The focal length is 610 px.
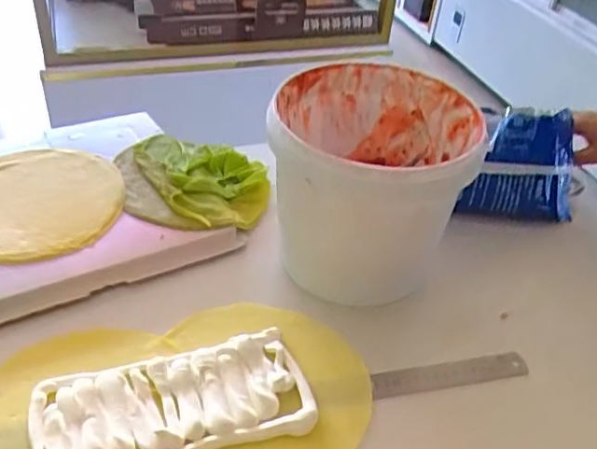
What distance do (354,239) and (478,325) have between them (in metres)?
0.19

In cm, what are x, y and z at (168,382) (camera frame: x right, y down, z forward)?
(-11.7, 14.1, 54.4)

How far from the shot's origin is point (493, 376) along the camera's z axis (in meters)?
0.59

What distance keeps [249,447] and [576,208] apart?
0.56 meters

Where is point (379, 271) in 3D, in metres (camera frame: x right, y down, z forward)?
(0.083, 0.048, 0.626)

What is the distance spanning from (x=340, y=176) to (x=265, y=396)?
205 mm

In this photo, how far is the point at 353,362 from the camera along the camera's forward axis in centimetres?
59.8

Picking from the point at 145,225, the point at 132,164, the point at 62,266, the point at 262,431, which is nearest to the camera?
the point at 262,431

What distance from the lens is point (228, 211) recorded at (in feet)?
2.33

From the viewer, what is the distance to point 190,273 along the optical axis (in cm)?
67.2

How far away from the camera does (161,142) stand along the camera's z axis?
31.28 inches

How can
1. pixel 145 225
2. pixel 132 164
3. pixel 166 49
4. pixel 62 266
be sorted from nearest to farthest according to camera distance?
pixel 62 266, pixel 145 225, pixel 132 164, pixel 166 49

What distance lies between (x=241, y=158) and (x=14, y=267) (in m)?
0.31

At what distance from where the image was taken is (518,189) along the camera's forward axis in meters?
0.77

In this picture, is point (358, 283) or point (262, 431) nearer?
point (262, 431)

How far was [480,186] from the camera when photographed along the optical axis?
75.6 centimetres

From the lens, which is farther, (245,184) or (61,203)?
(245,184)

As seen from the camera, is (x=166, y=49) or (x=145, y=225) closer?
(x=145, y=225)

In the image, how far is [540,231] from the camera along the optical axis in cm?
78.4

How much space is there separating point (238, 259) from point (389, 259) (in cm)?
18.0

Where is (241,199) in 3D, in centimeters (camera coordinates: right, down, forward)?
(-7.0, -3.1, 74.3)

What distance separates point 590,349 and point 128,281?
491 mm

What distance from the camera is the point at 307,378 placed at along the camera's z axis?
563 mm
